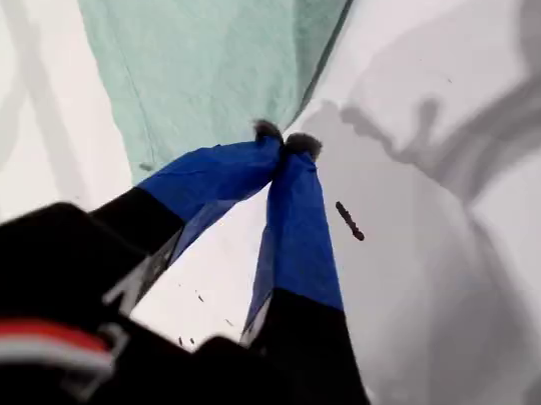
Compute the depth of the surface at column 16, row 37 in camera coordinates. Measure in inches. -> 16.2
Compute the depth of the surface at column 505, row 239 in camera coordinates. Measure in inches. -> 6.6
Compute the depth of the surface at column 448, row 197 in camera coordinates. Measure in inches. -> 7.1
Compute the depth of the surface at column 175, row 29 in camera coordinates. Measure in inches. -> 10.7
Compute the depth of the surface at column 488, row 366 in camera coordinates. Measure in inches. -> 6.9
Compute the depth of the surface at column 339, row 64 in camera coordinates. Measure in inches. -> 8.1
